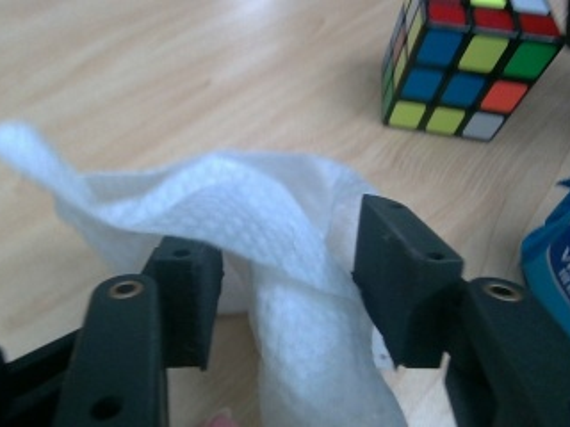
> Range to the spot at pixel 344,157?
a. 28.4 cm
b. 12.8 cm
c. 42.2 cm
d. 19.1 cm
d.
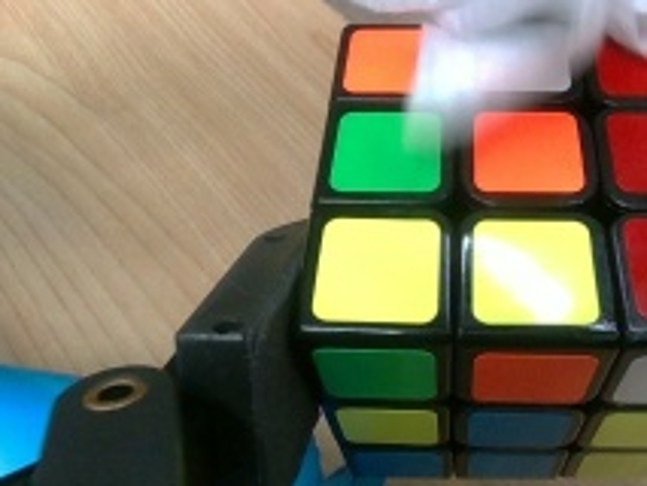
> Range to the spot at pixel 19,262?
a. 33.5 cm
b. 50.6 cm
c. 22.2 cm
c.
